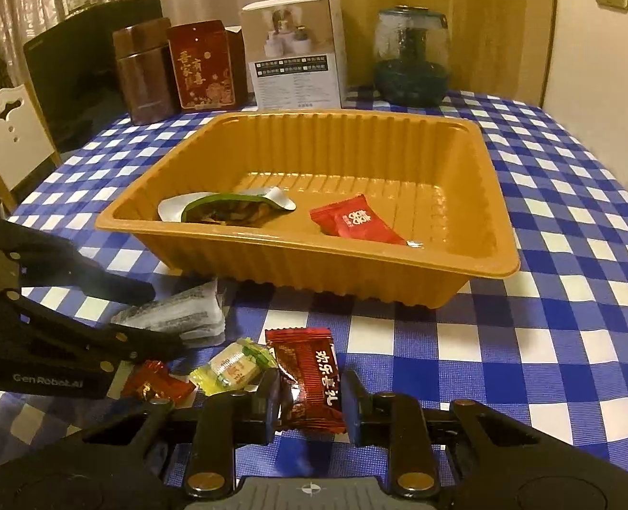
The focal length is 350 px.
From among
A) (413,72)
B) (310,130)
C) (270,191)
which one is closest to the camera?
(270,191)

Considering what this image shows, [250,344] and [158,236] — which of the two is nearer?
[250,344]

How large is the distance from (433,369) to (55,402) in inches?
9.80

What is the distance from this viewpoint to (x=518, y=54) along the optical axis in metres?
0.516

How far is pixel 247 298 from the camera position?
0.798 ft

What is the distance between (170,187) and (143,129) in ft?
1.200

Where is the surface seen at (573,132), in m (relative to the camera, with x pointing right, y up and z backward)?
(0.440, 0.225, -0.469)

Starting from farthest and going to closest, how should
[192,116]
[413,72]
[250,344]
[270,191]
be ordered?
1. [192,116]
2. [413,72]
3. [270,191]
4. [250,344]

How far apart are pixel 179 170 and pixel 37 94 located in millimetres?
889

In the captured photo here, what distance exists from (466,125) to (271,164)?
202 mm

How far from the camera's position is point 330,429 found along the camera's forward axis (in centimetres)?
12.9

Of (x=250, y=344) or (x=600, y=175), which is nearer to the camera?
(x=250, y=344)

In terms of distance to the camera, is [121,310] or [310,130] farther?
[310,130]

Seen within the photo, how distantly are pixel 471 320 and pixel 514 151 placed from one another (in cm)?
30.8

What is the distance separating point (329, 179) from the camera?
359 millimetres

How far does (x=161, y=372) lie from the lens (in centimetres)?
19.0

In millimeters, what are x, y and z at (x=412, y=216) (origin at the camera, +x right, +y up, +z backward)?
(84, 34, -301)

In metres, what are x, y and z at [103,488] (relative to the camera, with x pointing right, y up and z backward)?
(-0.037, -0.039, -0.044)

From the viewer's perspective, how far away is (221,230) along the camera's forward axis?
0.196 metres

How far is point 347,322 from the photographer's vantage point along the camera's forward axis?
0.725 ft

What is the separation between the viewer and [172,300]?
224 millimetres

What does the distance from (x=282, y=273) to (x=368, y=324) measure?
0.064m

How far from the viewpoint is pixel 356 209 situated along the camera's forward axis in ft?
0.889
